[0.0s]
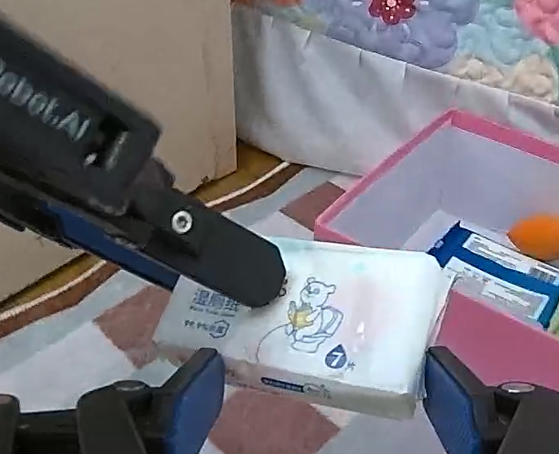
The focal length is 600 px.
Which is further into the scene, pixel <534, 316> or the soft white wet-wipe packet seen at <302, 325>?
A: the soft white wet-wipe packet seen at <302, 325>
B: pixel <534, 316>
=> B: pixel <534, 316>
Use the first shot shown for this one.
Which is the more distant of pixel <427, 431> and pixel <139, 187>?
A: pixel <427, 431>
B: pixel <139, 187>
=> A: pixel <427, 431>
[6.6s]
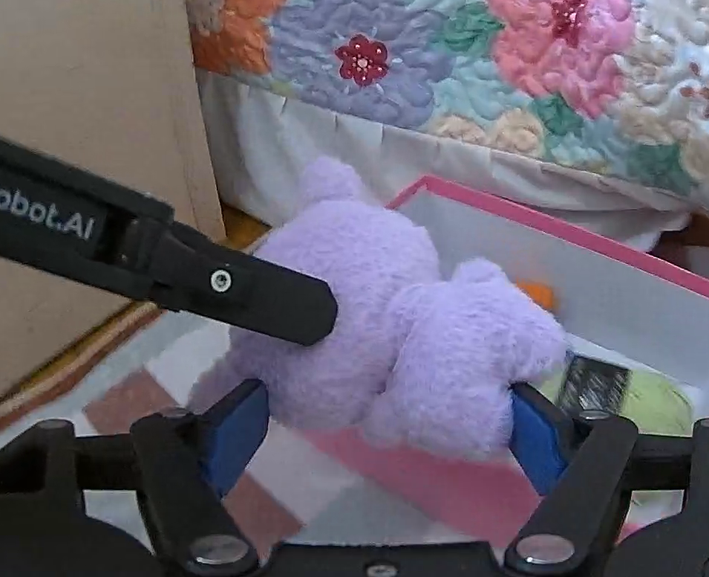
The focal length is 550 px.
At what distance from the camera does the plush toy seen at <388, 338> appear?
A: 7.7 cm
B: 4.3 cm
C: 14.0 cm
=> C: 14.0 cm
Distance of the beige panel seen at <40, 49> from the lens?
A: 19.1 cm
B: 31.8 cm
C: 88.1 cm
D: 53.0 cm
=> B: 31.8 cm
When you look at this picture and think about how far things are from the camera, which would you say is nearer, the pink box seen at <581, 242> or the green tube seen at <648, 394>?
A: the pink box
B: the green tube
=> B: the green tube
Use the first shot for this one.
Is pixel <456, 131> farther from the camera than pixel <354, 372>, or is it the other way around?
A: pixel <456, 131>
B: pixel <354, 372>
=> A: pixel <456, 131>
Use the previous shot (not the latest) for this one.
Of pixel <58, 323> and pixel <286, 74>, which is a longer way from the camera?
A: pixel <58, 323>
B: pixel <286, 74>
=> B: pixel <286, 74>
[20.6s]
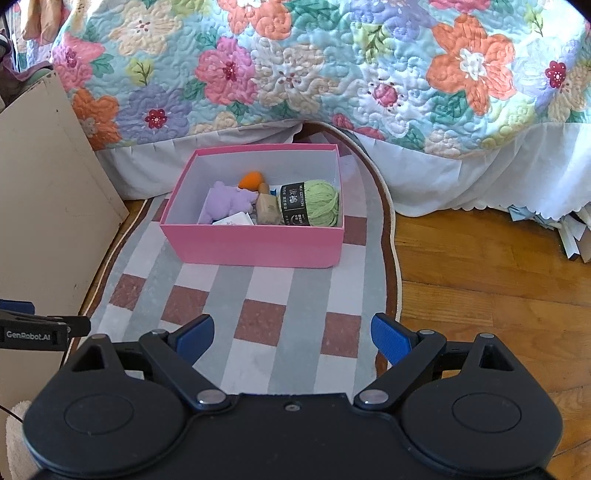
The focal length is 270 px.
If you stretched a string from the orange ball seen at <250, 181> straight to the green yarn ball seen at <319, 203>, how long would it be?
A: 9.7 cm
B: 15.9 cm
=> B: 15.9 cm
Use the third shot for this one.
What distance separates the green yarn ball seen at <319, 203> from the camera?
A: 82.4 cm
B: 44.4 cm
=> B: 44.4 cm
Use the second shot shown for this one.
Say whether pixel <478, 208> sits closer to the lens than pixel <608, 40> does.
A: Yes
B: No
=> B: No
